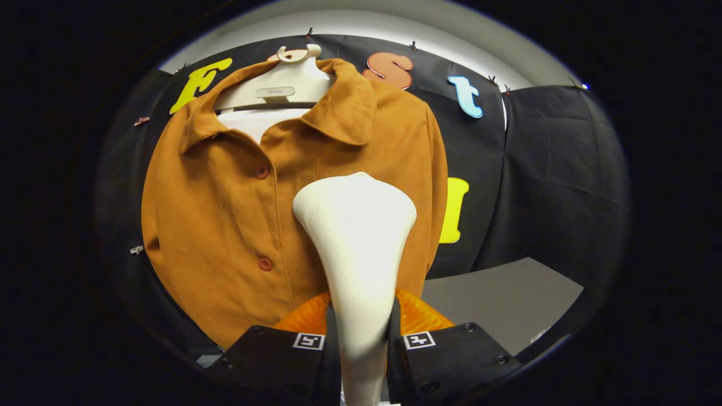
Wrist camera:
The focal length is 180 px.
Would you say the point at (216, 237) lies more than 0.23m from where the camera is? No.
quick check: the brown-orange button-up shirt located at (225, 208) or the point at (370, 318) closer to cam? point at (370, 318)
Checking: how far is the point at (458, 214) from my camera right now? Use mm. 729
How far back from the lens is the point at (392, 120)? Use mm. 183
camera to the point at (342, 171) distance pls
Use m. 0.173
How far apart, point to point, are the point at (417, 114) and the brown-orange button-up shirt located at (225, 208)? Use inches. 9.8
